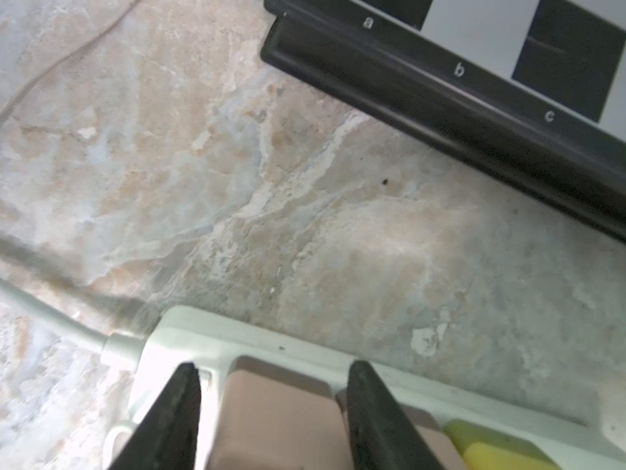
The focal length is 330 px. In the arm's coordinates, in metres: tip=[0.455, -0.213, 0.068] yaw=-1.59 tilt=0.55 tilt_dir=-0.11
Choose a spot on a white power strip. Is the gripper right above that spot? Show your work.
White power strip: at (204, 339)
Where the gripper would land: (265, 325)
Gap right in the picture ≈ -0.024 m
Gap up in the picture ≈ 0.001 m
Picture right, in the arm's axes = (cos(yaw), sin(yaw)) = (cos(-1.59), sin(-1.59)) = (-0.019, -1.000)
Picture up, in the arm's axes = (-sin(yaw), cos(yaw)) = (1.000, -0.019)
Move = gap right · picture right + gap up · picture up = -0.024 · (-0.019, -1.000) + 0.001 · (1.000, -0.019) = (0.001, 0.024) m
Target = tip + move = (0.455, -0.213) + (0.001, 0.024) = (0.456, -0.189) m
Distance to move = √(0.001² + 0.024²) = 0.024 m
Lined up (within 0.02 m)? 0.024 ≥ 0.02, so no
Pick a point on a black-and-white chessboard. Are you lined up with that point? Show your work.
Black-and-white chessboard: at (572, 4)
Where the gripper would land: (265, 325)
Gap right in the picture ≈ 0.119 m
Gap up in the picture ≈ 0.121 m
Picture right, in the arm's axes = (cos(yaw), sin(yaw)) = (cos(-1.59), sin(-1.59)) = (-0.019, -1.000)
Picture up, in the arm's axes = (-sin(yaw), cos(yaw)) = (1.000, -0.019)
Move = gap right · picture right + gap up · picture up = 0.119 · (-0.019, -1.000) + 0.121 · (1.000, -0.019) = (0.119, -0.121) m
Target = tip + move = (0.455, -0.213) + (0.119, -0.121) = (0.574, -0.334) m
Distance to move = √(0.119² + (-0.121)²) = 0.170 m
Lined up (within 0.02 m)? 0.170 ≥ 0.02, so no
